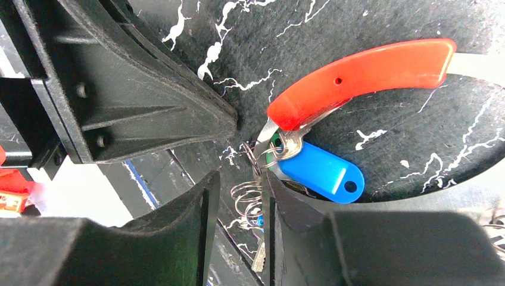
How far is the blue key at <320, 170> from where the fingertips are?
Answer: About 0.046m.
